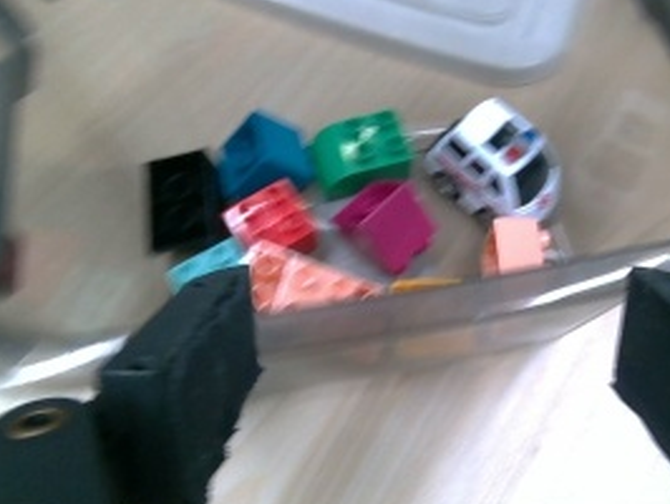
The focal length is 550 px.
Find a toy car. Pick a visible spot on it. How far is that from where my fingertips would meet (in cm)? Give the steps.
Where the fingertips would meet: pixel (438, 311), depth ≈ 11.4 cm
Toy car: pixel (494, 170), depth ≈ 25.0 cm
Forward = object depth - fingertip depth = 25.0 - 11.4 = 13.6 cm
Right of the fingertips ≈ 3.7 cm
Down from the fingertips ≈ -5.5 cm
Straight-line distance = √(forward² + right² + down²) = √(13.6² + 3.7² + (-5.5)²) = 15.1 cm
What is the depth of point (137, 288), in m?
0.259
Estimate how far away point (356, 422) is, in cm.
24.2
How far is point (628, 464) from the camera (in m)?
0.240
